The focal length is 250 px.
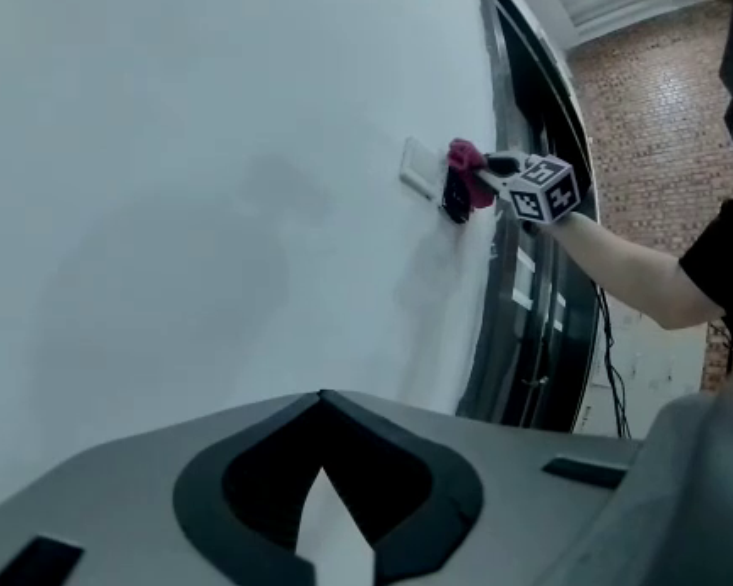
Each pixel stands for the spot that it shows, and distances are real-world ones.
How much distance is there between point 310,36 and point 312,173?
23.2 cm

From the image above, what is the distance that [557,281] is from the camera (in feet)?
4.71

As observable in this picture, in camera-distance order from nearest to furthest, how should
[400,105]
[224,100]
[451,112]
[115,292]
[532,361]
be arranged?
1. [115,292]
2. [224,100]
3. [400,105]
4. [451,112]
5. [532,361]

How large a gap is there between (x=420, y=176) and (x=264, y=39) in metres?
0.32

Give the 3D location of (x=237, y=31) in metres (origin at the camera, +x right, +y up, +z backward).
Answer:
(-0.154, 0.335, -0.202)

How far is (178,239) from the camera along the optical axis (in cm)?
20.9

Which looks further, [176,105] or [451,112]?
[451,112]

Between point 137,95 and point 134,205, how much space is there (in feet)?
0.41

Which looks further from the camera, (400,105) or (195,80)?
(400,105)

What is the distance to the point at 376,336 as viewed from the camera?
37.3 centimetres

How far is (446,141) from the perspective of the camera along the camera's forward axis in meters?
0.46

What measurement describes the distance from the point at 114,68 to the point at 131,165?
0.13m

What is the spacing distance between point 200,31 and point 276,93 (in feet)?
0.44

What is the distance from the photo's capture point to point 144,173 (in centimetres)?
17.8

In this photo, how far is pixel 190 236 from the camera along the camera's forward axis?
0.708ft

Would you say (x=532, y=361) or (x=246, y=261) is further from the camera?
(x=532, y=361)

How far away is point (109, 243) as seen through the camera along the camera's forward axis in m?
0.17

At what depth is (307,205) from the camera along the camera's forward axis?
29.2 cm

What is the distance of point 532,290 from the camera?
121.0 cm

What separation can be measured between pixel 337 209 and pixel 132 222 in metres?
0.24

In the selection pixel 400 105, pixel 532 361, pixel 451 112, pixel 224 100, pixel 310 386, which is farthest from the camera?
pixel 532 361

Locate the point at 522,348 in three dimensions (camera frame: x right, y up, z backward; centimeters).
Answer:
(76.2, -28.1, -120.3)

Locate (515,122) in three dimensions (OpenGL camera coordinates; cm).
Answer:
(45.1, 47.0, -61.1)
